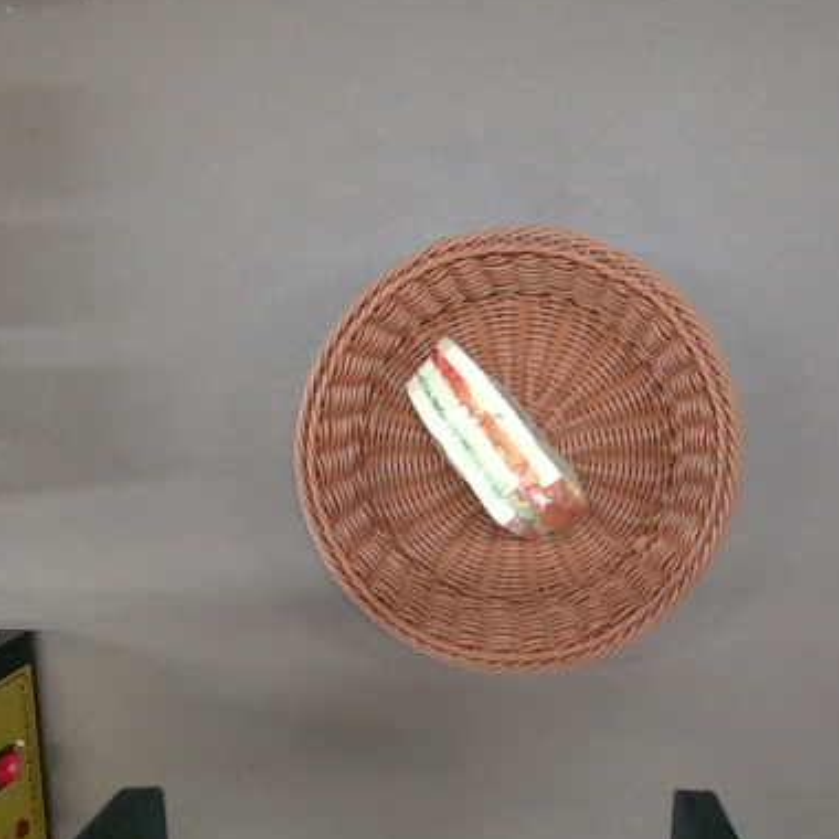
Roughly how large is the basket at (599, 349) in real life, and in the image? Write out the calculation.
Actual size ~ 29.1 cm
Edges: (517, 228), (517, 670)
Size in pixels = 670 - 228 = 442 px
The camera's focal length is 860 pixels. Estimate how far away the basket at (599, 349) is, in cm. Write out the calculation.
Depth = focal length * actual size / size in pixels = 860 * 29.1 / 442 = 56.6 cm
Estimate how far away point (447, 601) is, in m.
0.61
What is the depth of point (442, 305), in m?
0.58
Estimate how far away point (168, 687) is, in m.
0.65
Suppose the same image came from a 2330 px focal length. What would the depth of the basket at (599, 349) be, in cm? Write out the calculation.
Depth = focal length * actual size / size in pixels = 2330 * 29.1 / 442 = 153.4 cm
